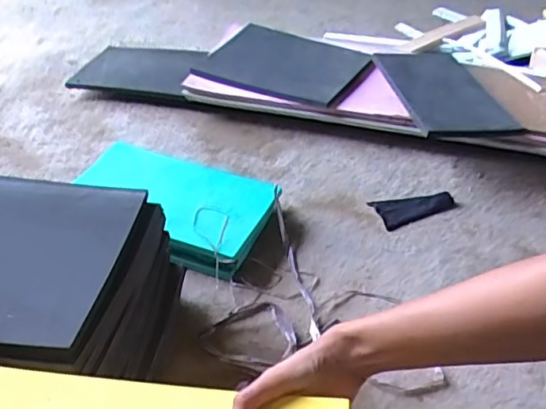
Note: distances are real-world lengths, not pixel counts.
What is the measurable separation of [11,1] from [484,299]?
1570 mm

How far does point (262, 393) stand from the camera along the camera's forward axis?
407 mm

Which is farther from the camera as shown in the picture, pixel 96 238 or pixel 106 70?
pixel 106 70

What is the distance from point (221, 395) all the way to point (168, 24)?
3.694ft

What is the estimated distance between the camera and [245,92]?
974 mm

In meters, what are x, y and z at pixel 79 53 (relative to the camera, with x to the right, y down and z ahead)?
(-0.442, -0.346, 1.275)

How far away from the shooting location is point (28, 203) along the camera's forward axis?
61.3 cm

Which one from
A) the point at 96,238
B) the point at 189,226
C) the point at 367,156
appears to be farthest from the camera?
the point at 367,156

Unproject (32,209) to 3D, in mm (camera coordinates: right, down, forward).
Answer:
(-260, 6, 603)

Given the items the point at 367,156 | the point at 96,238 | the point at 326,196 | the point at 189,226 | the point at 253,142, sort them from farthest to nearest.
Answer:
1. the point at 253,142
2. the point at 367,156
3. the point at 326,196
4. the point at 189,226
5. the point at 96,238

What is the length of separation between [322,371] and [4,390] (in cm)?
25.0

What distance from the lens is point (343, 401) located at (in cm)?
40.5

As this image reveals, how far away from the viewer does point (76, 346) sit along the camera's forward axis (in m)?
0.47

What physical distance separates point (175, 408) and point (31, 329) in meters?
0.16

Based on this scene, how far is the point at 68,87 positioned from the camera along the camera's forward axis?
1.09 metres

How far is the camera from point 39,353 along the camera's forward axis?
0.46m

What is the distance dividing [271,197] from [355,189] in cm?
15.9

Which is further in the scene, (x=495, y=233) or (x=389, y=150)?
(x=389, y=150)

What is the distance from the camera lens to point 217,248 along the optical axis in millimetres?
706

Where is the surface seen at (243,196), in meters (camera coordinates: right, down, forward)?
(-0.042, -0.011, 0.787)

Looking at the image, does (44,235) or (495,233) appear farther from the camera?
(495,233)

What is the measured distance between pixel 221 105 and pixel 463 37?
22.81 inches

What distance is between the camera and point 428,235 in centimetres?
79.8
